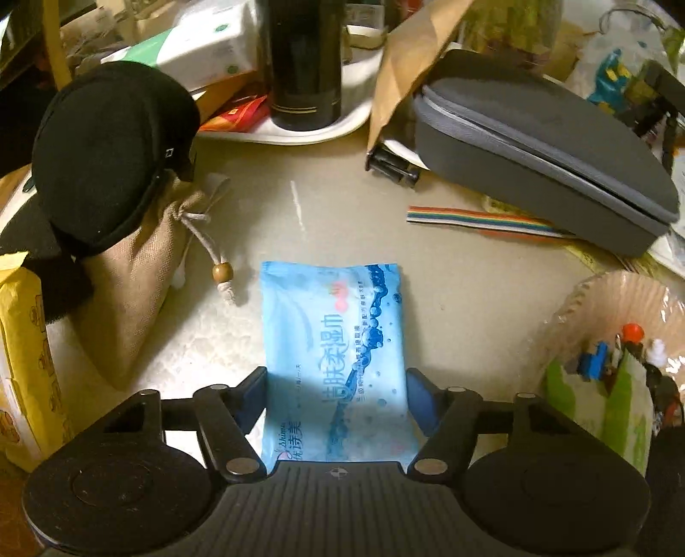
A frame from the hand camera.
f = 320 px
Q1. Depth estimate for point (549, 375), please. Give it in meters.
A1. 0.134 meters.

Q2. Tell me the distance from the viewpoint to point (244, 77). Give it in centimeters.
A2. 24.6 centimeters.

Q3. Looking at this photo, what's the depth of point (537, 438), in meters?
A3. 0.061 meters.

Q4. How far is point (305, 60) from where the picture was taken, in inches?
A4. 7.5 inches.

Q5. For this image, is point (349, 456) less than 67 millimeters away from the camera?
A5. No.

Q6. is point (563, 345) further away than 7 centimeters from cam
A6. Yes.

